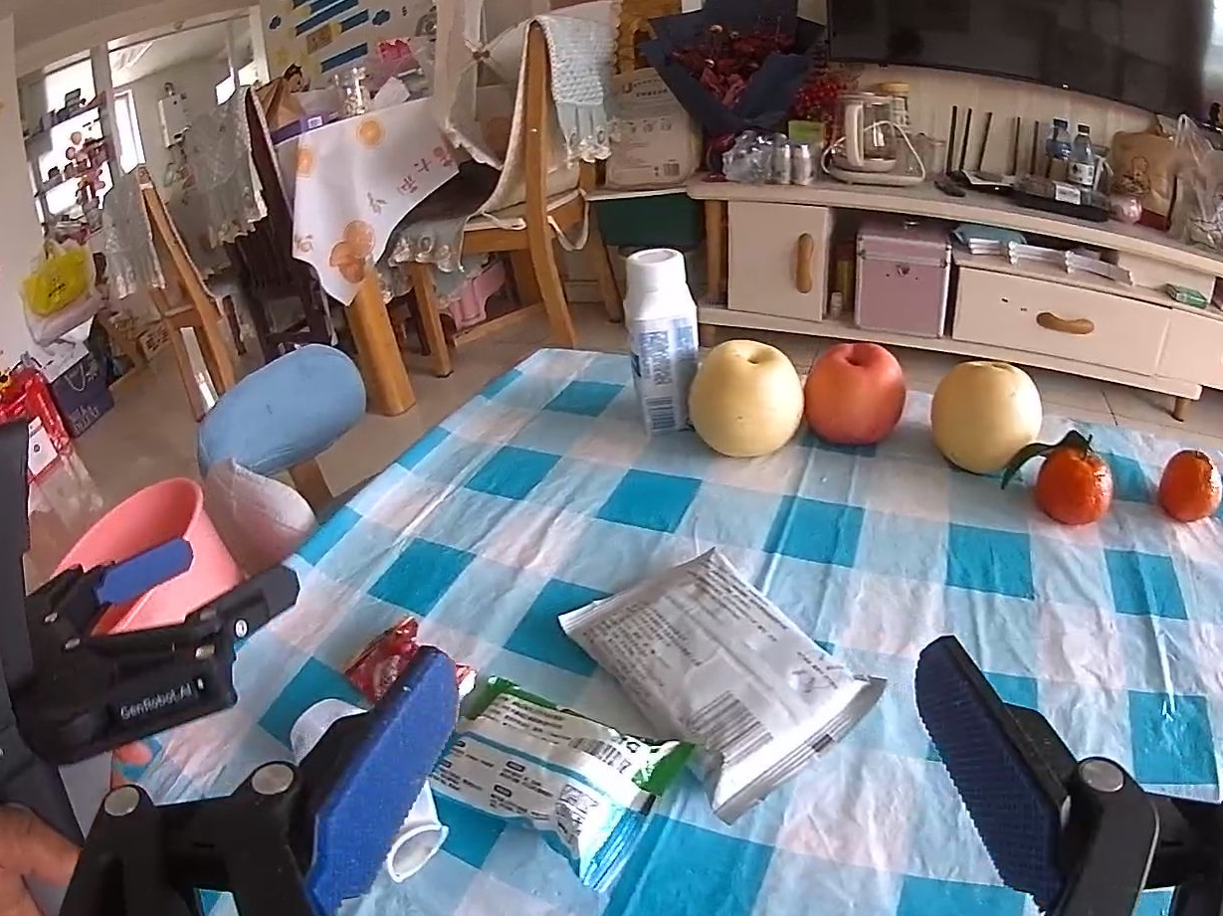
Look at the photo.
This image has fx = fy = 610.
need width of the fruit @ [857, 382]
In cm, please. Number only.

7.3

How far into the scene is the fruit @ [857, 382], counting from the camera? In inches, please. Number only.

15.9

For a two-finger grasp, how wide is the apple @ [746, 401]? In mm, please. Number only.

78

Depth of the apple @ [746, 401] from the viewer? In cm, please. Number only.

39.8

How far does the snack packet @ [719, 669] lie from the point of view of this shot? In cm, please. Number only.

26.7

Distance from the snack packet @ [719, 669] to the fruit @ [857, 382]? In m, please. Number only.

0.230

